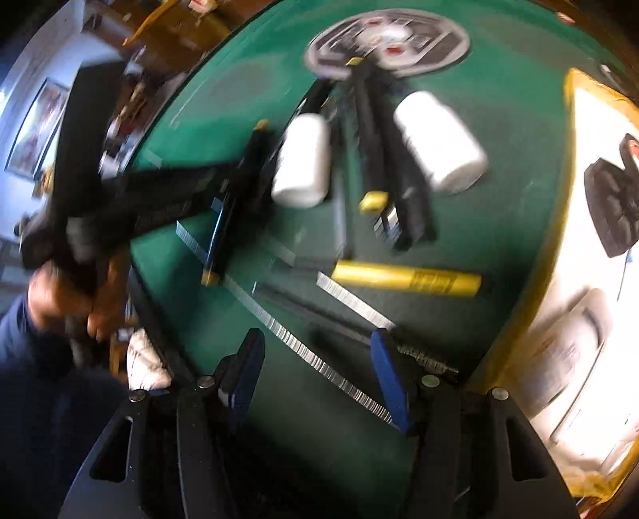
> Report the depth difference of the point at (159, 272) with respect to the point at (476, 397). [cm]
16.9 cm
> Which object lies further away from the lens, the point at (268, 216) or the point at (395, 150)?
the point at (268, 216)
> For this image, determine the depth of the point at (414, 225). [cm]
12.7 cm
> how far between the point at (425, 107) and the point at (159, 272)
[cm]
28.7 cm
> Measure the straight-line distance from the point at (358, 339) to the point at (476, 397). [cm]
8.4 cm
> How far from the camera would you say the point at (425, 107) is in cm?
11.5 cm
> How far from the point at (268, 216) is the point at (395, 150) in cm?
10.4 cm
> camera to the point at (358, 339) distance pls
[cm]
14.1 cm
